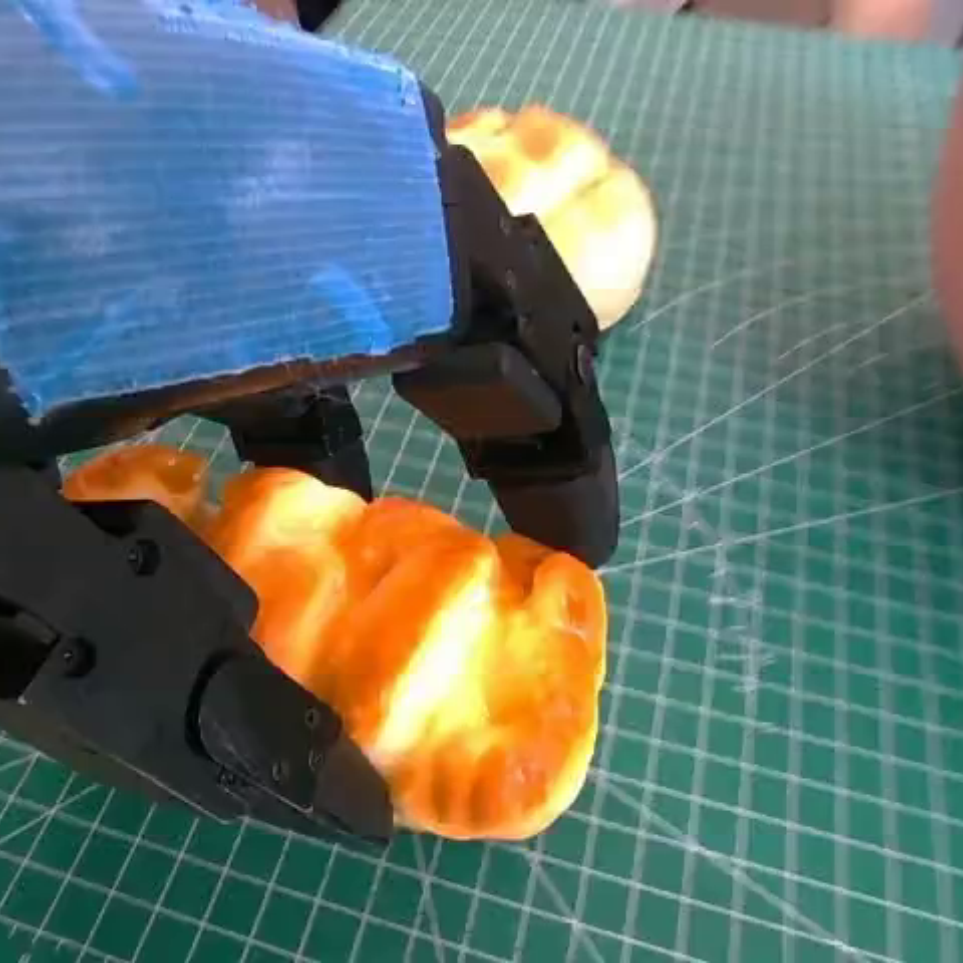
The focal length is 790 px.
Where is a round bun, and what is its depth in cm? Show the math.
Pixel: (576, 179)
Endpoints: (509, 110), (643, 283)
Size in pixels = sqrt((643 - 509)**2 + (283 - 110)**2) = 219 px
Physical size ~ 6.4 cm
Distance = focal length * physical size / size in pixels = 790 * 6.4 / 219 = 23.1 cm
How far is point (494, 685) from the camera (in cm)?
13.3
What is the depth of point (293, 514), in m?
0.133
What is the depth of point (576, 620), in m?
0.138
